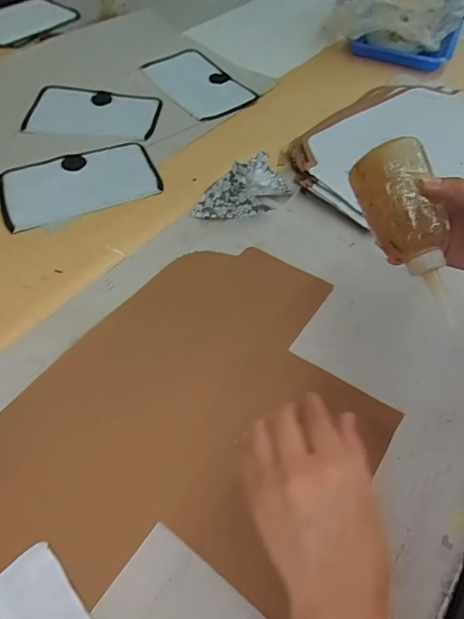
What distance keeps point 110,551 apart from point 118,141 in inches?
23.03

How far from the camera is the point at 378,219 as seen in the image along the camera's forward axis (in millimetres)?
329

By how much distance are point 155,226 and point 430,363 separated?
1.249ft

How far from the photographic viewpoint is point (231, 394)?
1.327ft

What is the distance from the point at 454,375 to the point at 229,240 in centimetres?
30.5

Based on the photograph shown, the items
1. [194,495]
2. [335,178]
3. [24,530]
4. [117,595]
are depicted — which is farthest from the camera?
[335,178]

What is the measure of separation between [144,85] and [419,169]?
2.031ft

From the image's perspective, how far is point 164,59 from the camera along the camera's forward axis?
782mm

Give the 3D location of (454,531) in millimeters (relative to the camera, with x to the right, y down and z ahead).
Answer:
(185, 185, 318)

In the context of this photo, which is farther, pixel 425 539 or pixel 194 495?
pixel 194 495

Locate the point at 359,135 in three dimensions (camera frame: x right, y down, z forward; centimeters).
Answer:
(22.4, -30.5, 67.1)

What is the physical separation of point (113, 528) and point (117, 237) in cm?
33.6

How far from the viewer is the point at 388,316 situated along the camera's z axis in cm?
42.9

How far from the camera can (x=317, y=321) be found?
0.425 metres

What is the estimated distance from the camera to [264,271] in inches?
18.73

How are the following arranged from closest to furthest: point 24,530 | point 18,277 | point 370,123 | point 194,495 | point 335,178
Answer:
point 24,530 → point 194,495 → point 18,277 → point 370,123 → point 335,178

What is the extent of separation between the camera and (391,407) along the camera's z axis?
36.8cm

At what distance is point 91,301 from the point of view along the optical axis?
456mm

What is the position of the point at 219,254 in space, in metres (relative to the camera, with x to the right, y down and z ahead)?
(-0.016, -0.071, 0.495)

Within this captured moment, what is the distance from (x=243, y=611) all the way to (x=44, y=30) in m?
1.064

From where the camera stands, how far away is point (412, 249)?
32.5cm

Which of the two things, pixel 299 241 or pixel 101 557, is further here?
pixel 299 241

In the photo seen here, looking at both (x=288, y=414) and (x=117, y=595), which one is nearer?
(x=288, y=414)
